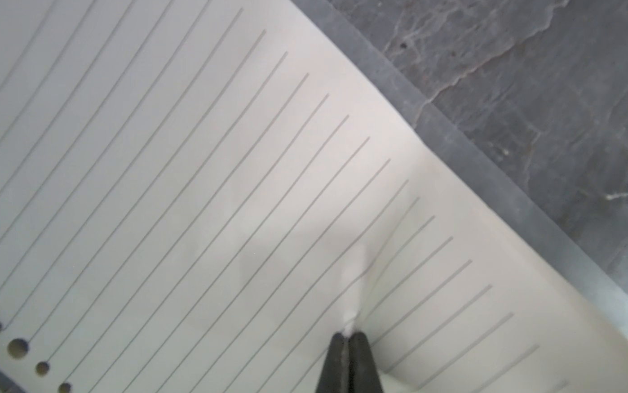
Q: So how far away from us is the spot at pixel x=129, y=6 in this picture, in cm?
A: 9.3
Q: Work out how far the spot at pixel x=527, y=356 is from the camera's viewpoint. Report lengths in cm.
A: 8.9
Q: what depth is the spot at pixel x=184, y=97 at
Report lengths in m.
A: 0.094
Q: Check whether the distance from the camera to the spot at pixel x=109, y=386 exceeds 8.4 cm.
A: Yep
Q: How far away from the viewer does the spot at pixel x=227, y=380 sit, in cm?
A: 10.9
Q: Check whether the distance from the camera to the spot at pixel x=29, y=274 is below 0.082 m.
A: Nope
